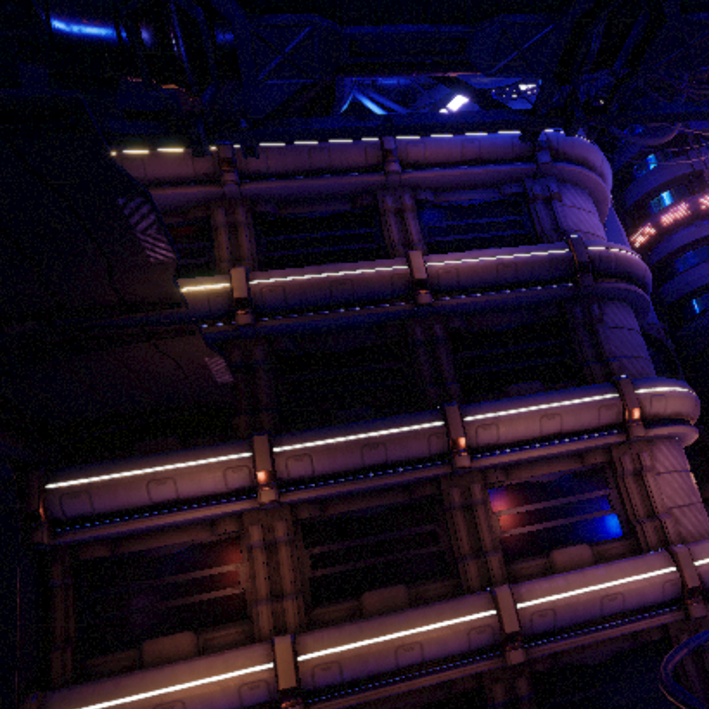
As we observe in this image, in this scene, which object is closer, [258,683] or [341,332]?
[258,683]

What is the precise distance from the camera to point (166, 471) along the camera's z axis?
43.7ft

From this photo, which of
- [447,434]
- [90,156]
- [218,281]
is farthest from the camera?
[218,281]

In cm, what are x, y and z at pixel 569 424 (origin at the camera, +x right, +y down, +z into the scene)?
(583, 191, 1417)

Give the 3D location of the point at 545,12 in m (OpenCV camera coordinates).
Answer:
(2.22, -3.87, 6.44)

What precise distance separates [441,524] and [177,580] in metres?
6.57

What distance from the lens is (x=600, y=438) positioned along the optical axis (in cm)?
1421

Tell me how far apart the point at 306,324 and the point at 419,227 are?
16.6ft

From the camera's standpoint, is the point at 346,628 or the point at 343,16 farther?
the point at 346,628

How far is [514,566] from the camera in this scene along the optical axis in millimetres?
13462

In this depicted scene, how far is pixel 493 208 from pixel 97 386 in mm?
13041

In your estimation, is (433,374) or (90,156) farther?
(433,374)

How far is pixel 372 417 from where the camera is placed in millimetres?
14969

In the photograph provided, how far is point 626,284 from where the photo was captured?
16.8 metres

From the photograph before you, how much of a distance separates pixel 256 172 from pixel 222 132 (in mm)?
10558

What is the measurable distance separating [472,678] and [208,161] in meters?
15.7

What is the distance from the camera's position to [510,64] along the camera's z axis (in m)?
6.87

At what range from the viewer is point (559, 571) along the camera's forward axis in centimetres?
1329

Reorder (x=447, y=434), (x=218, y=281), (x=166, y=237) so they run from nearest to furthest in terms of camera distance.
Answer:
(x=166, y=237) → (x=447, y=434) → (x=218, y=281)

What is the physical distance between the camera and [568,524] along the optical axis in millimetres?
14154

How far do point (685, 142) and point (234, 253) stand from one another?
3307 centimetres

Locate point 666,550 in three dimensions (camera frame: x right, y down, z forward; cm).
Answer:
(797, 502, 1284)

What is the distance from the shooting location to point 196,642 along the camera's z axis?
1270 centimetres
